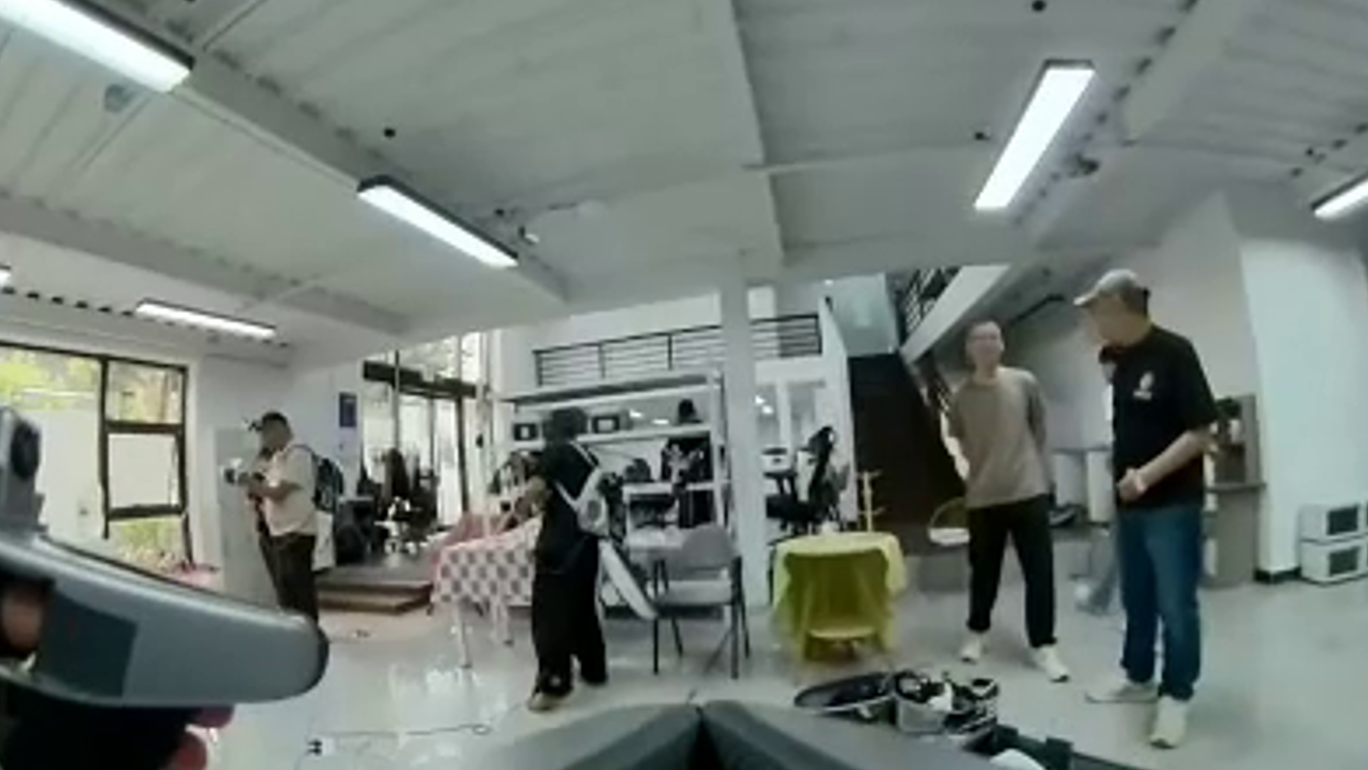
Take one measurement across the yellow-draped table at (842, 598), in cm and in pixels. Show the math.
Actual size ~ 62.0 cm
Edges: (774, 598), (900, 598)
Size in the image = 900 - 774 = 126 px
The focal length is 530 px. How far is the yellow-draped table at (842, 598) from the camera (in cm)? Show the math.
Depth = focal length * actual size / size in the image = 530 * 62.0 / 126 = 260.8 cm
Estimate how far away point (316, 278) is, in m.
3.518
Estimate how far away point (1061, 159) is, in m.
2.743
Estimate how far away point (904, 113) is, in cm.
239.7
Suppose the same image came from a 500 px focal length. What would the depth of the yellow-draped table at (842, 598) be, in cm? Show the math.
Depth = focal length * actual size / size in the image = 500 * 62.0 / 126 = 246.0 cm
